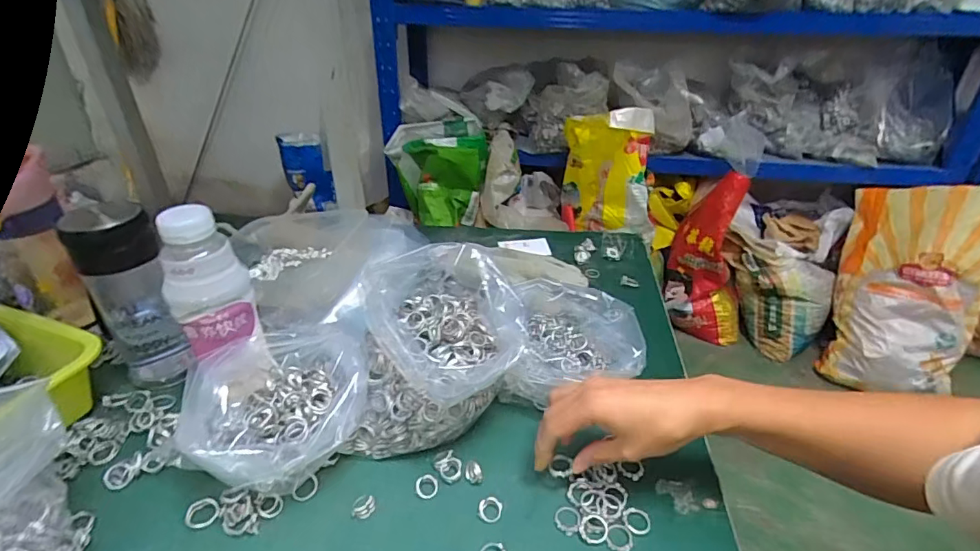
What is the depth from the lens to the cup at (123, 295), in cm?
46.8
